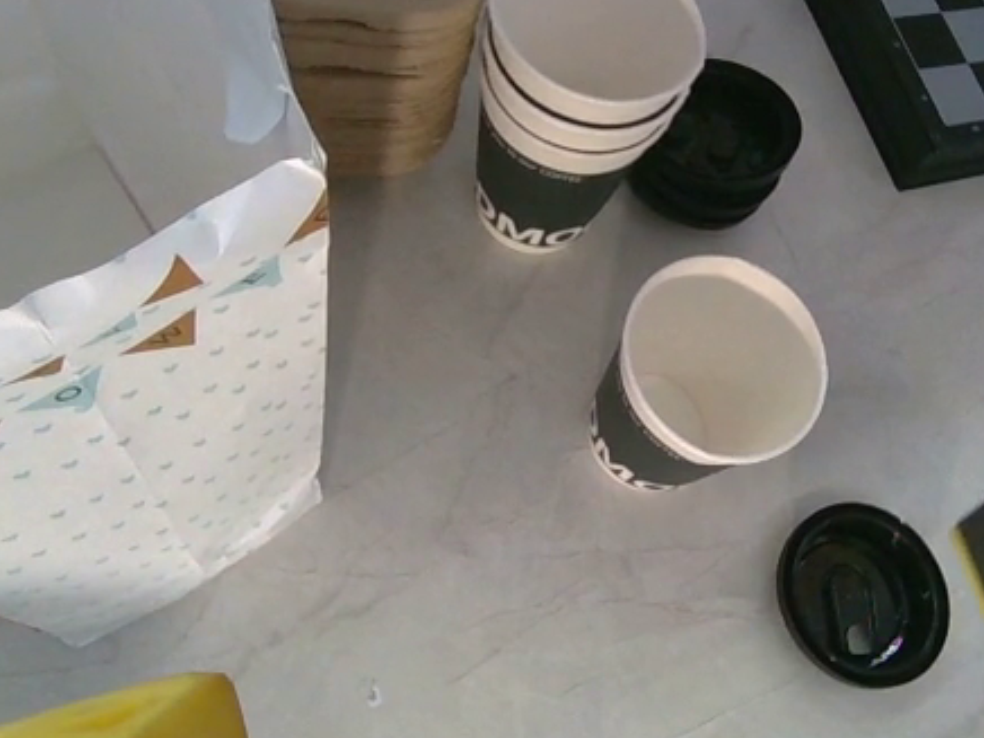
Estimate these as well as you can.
Would the black lid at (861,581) have a bigger row number than the paper cup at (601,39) in an image array where row 0 is the top?
yes
If I flick the white paper bag at (113,434) sideways toward whichever left-or-right border of the image is closest, does it go right or left?
left
After trading the spots of the paper cup and the black lid, which way would the paper cup have moved in the picture, left or right?
right
If the camera turned toward the black lid and badly overshot, from which edge of the view would the black lid leave, left or right?
left
